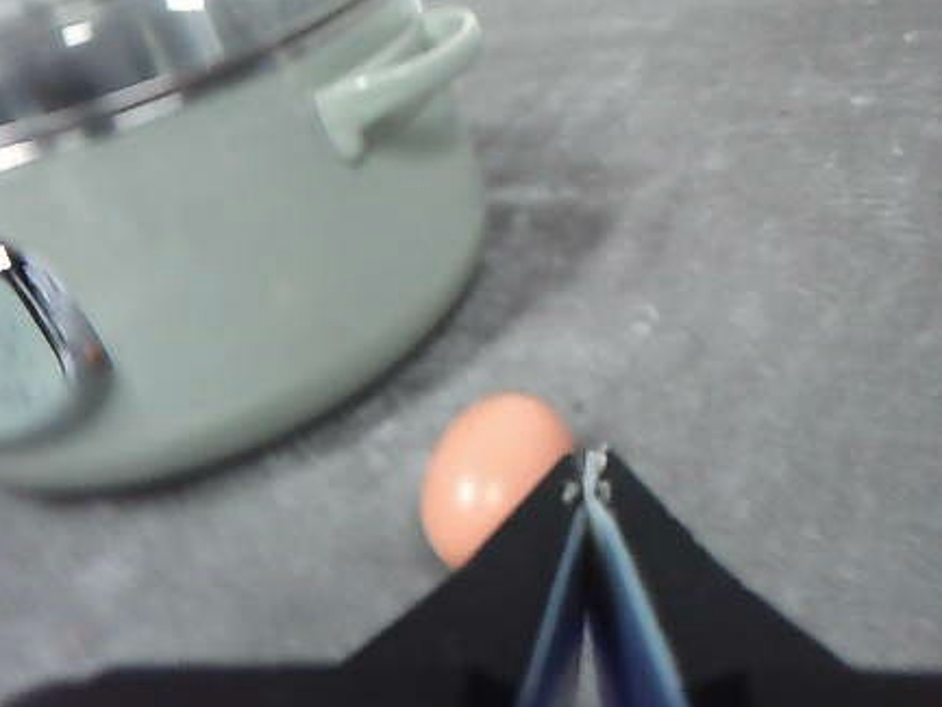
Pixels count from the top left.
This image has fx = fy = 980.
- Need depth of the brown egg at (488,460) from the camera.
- 0.280 m
